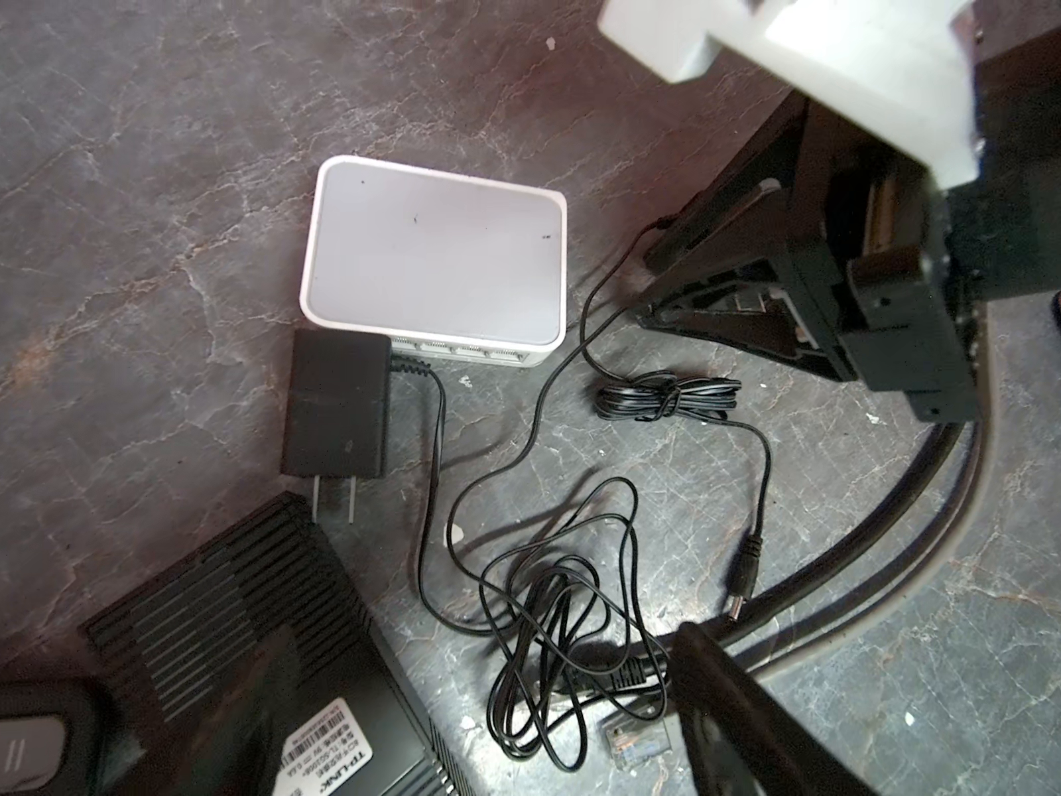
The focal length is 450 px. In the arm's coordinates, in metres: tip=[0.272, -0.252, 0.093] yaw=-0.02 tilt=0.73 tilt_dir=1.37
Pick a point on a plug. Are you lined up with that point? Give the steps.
Plug: at (339, 377)
Going straight down, the gripper lands at: (444, 591)
Gap right in the image ~ -0.040 m
Gap up in the image ~ 0.072 m
Image right, in the arm's axes = (cos(yaw), sin(yaw)) = (cos(-0.02), sin(-0.02)) = (1.000, -0.020)
Image up, in the arm's axes = (-sin(yaw), cos(yaw)) = (0.020, 1.000)
Move = gap right * image right + gap up * image up = -0.040 * (1.000, -0.020) + 0.072 * (0.020, 1.000) = (-0.039, 0.073) m
Goal = tip + move = (0.272, -0.252) + (-0.039, 0.073) = (0.233, -0.179) m
Length of the move = sqrt((-0.039)**2 + 0.073**2) = 0.083 m
Lined up (within 0.02 m)? 0.083 >= 0.02, so no
